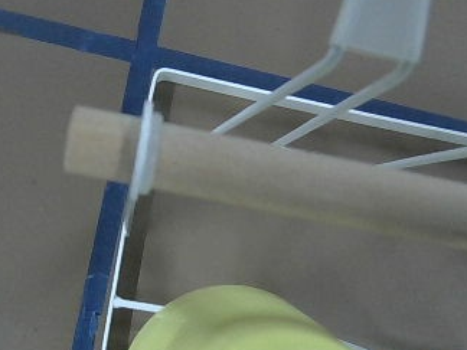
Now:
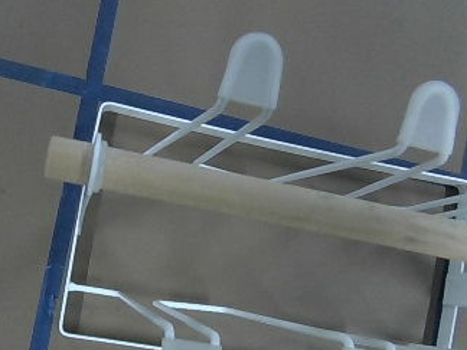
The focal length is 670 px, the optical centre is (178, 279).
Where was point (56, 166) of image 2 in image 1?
[84, 151]
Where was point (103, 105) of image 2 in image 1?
[157, 73]
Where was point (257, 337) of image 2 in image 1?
out of view
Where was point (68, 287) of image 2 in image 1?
[113, 302]
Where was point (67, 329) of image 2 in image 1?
out of view
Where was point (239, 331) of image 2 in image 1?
out of view
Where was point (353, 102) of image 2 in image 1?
out of view
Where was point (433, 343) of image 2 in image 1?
out of view
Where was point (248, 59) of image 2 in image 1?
out of view
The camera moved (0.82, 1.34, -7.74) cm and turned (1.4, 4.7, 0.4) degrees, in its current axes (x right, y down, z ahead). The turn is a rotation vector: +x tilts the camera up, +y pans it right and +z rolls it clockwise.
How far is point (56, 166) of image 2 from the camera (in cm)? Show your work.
Same point in image 1: (84, 151)
Lens distortion: small
Corrected for the turn = (84, 151) rotated by (-1.4, -4.7, -0.4) degrees = (27, 167)
Shift in x = 27 - 56 = -29 px
Pixels from centre = 27 - 178 = -151 px
Depth = (focal length * move right - pixels from centre * move ahead) / shift = (670 * 0.82 - (-151) * (-7.74)) / (-29) = (549.4 - 1168.74) / (-29) = -619.34 / (-29) = 21.4 cm
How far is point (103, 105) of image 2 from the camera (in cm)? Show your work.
Same point in image 1: (157, 73)
Lens distortion: small
Corrected for the turn = (157, 73) rotated by (-1.4, -4.7, -0.4) degrees = (101, 90)
Shift in y = 90 - 105 = -15 px
Pixels from centre = 90 - 279 = -189 px
Depth = (focal length * move down - pixels from centre * move ahead) / shift = (670 * 1.34 - (-189) * (-7.74)) / (-15) = (897.8 - 1462.86) / (-15) = -565.06 / (-15) = 37.7 cm
